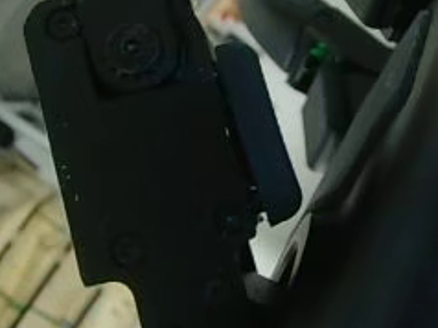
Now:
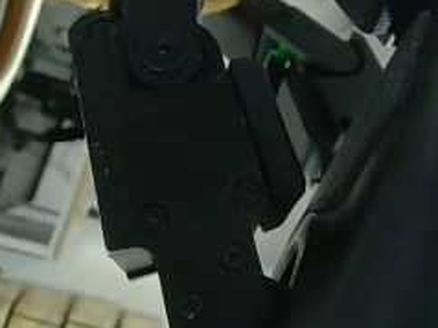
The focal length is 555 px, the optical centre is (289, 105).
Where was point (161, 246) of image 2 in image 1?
on the gripper
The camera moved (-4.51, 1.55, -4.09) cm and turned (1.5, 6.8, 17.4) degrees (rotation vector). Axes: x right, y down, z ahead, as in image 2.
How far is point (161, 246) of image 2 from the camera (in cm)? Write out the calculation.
In image 1: it moves with the camera, so can't triangulate
Depth by eye ≈ 7.2 cm
